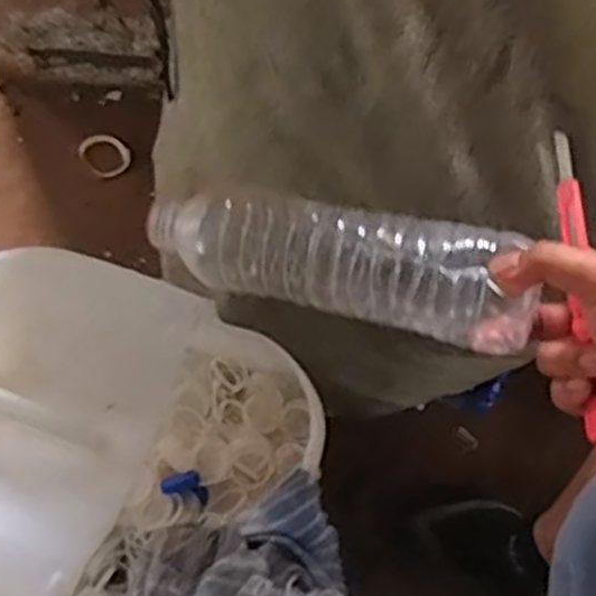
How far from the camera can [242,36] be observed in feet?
1.840

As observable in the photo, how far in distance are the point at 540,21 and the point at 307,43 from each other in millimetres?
138

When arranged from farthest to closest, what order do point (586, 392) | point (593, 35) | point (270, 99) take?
point (270, 99)
point (593, 35)
point (586, 392)

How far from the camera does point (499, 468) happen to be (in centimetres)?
91.7

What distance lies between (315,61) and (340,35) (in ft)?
0.092

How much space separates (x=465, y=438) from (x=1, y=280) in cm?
53.7

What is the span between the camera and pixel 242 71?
58.3 cm

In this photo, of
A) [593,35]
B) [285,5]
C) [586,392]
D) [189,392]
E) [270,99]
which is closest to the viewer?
[586,392]

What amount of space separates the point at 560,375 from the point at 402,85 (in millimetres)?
199

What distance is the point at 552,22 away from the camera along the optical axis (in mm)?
470

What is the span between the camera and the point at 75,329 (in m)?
0.583

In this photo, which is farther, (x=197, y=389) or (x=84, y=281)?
(x=197, y=389)

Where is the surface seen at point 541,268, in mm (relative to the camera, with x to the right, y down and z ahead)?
(109, -13, 389)

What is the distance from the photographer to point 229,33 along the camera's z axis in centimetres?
57.0

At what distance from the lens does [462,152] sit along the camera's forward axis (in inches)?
21.00

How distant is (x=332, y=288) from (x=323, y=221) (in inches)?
1.35

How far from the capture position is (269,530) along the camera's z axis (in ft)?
1.851

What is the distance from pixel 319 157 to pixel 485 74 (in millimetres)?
128

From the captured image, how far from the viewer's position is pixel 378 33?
0.493 metres

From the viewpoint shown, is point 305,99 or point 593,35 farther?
point 305,99

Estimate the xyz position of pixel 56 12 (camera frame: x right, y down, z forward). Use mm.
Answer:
(-258, -304, 916)

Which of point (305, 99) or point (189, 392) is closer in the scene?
point (305, 99)

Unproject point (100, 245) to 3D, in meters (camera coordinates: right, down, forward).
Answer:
(-0.225, -0.059, 0.981)
